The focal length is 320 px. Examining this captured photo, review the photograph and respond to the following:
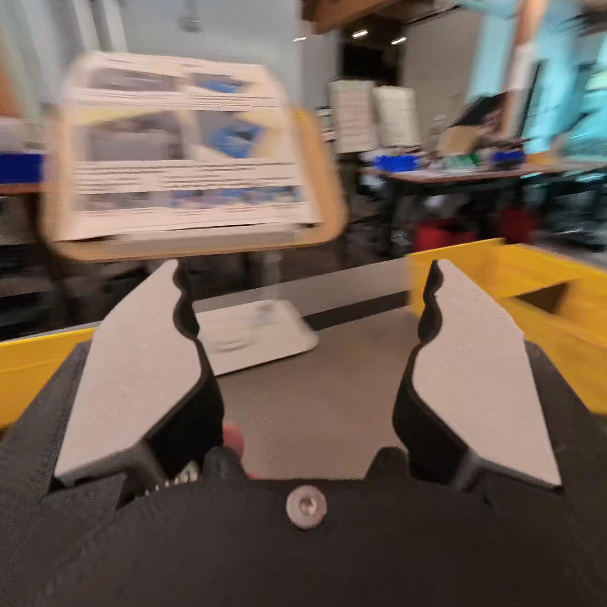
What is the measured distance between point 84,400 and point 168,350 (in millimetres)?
19

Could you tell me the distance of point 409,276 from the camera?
68.8cm

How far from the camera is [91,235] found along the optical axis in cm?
34.7

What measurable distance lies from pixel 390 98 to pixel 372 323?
1.665 meters

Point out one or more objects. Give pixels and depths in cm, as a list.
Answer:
- grey counter (298, 410): 37.1 cm
- yellow bin (548, 318): 34.4 cm

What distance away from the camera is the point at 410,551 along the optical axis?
47 mm

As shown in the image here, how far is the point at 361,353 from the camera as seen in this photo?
1.503ft

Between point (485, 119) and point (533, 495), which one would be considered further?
point (485, 119)

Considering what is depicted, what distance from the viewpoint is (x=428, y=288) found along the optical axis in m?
0.116

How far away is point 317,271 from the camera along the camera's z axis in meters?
2.554

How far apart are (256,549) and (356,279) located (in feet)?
2.119

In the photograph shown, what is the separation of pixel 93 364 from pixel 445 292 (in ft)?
0.324

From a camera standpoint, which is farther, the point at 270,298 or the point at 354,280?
the point at 354,280

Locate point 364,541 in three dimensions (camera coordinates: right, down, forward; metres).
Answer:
(0.009, 0.033, 0.048)

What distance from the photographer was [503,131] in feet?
12.565

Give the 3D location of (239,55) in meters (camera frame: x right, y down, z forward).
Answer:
(-0.804, -3.098, 3.828)

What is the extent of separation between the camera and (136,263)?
2.642 meters
